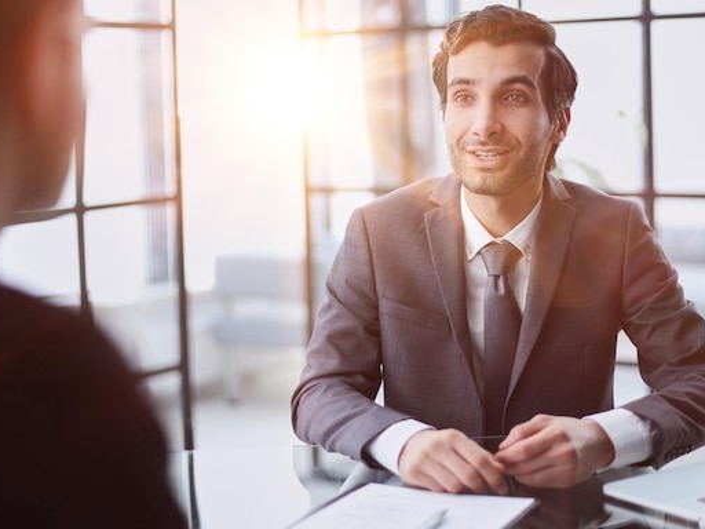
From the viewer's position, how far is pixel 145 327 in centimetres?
577

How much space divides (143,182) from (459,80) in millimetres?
4006

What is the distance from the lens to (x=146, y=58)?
4.70m

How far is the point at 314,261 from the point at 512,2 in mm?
1170

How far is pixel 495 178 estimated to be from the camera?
6.05 feet

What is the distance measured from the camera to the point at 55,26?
2.34ft

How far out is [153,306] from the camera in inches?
234

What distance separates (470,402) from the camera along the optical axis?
1836 mm

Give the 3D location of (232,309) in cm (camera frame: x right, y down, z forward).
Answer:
(-65, 24, 557)

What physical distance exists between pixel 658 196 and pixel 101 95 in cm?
274

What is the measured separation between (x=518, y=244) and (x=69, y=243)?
5.56 feet

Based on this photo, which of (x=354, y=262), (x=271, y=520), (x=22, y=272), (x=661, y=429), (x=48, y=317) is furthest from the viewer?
(x=22, y=272)

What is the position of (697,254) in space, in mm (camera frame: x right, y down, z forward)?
(2215, -66, 6624)

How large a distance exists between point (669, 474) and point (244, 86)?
4.63 meters

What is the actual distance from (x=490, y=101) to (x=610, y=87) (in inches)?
68.8

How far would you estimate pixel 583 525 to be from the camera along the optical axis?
1292 mm

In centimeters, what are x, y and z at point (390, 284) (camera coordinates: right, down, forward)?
(7, 4, 185)

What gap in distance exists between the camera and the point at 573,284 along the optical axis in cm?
185

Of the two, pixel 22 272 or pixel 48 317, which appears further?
pixel 22 272

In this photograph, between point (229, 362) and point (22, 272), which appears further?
point (229, 362)

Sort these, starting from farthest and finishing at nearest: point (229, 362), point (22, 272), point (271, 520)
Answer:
point (229, 362)
point (22, 272)
point (271, 520)

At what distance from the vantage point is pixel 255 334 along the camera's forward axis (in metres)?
5.37

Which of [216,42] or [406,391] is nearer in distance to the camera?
[406,391]
